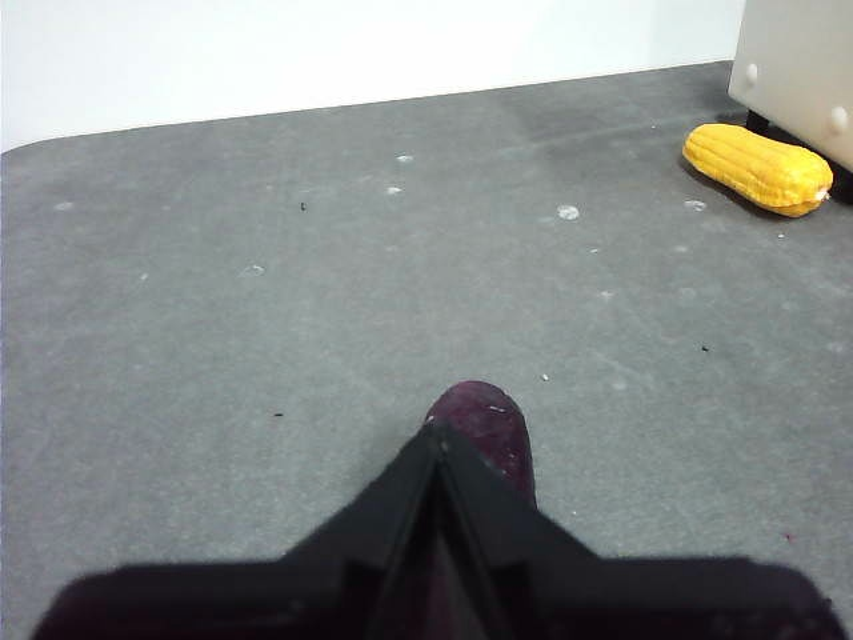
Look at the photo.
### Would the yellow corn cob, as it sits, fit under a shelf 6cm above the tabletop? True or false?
True.

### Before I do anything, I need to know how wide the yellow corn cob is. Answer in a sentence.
My estimate is 4.6cm.

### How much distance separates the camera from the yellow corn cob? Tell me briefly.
About 39.4cm.

